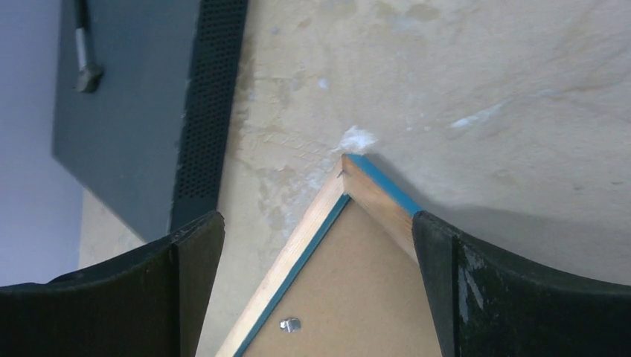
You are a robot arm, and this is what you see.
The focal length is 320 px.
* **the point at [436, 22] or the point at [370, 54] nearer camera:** the point at [436, 22]
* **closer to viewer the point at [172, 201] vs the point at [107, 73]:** the point at [172, 201]
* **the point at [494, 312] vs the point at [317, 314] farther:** the point at [317, 314]
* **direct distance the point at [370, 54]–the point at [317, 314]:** 16.9 cm
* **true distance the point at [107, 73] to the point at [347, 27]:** 30.9 cm
